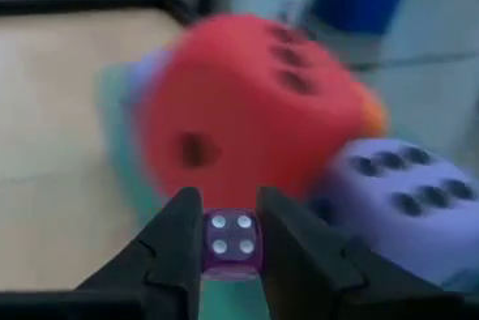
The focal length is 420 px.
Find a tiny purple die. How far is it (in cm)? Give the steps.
Position in the image: (230, 240)
Opposite edges: (232, 208), (232, 280)
Size in the image = 280 - 208 = 72 px
True size ≈ 1.6 cm
Depth = focal length * true size / size in the image = 420 * 1.6 / 72 = 9.3 cm
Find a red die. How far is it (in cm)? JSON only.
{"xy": [251, 109], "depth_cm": 16.2}
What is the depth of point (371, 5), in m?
3.150
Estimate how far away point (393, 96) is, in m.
2.397
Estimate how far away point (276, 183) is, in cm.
16.8
